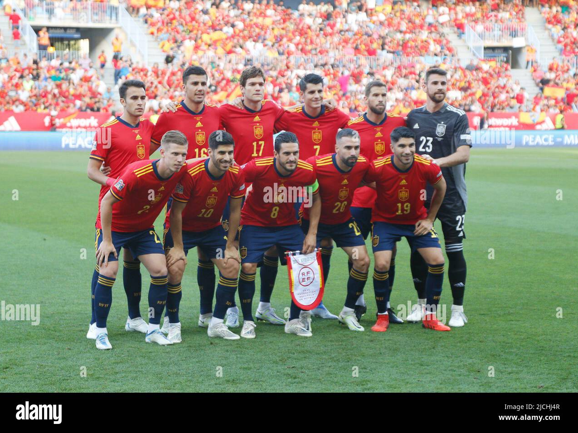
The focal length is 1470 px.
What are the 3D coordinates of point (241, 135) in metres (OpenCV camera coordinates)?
(-0.43, -0.74, 13.50)

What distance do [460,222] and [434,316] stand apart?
1.04 meters

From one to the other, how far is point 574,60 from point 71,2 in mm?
25044

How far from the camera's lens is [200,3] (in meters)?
70.9

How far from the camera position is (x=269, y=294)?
13539mm

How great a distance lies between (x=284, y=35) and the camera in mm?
71125

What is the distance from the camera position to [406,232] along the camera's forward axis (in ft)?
42.0

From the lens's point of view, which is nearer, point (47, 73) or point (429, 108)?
point (429, 108)

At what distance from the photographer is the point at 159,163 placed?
11218 mm

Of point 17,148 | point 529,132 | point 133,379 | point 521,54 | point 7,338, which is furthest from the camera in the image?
point 521,54

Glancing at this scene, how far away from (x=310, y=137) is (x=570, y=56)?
2462 inches

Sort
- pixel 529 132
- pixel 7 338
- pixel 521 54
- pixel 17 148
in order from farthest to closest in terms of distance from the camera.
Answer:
pixel 521 54 > pixel 529 132 > pixel 17 148 > pixel 7 338

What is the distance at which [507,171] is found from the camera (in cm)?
4029

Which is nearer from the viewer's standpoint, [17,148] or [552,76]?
[17,148]

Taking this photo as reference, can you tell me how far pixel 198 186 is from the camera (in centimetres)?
1183

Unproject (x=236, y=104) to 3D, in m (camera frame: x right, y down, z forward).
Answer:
(-0.48, -1.03, 13.53)

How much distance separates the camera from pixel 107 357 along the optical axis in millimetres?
10663

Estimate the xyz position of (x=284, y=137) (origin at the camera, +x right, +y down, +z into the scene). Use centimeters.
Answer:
(-4, -64, 1191)

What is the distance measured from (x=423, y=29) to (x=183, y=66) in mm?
18123

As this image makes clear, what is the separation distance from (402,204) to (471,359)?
2.51 metres

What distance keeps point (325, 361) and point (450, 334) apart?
184cm
